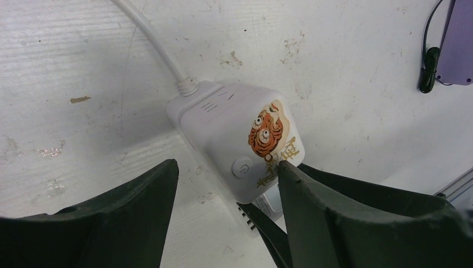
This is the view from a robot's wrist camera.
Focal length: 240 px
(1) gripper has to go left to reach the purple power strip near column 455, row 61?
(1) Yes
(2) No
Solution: (2) No
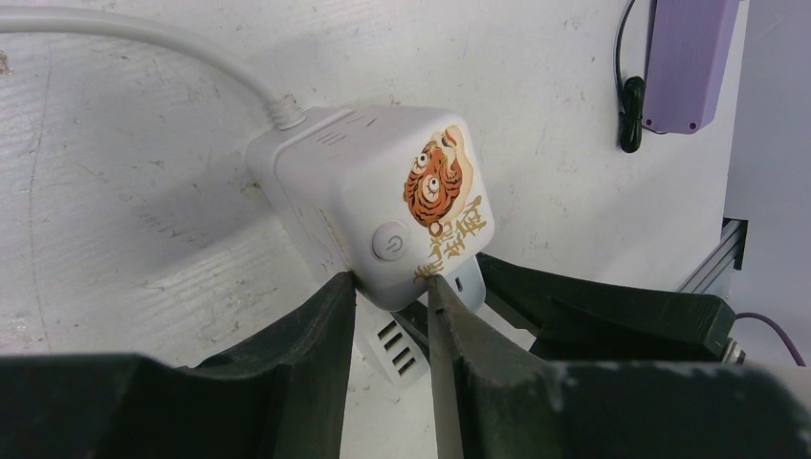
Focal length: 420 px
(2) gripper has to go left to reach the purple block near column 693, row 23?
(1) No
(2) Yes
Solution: (1) No
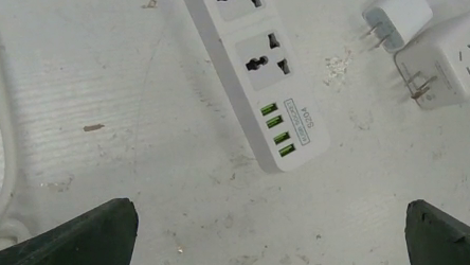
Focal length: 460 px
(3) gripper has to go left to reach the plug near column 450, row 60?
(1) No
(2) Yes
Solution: (1) No
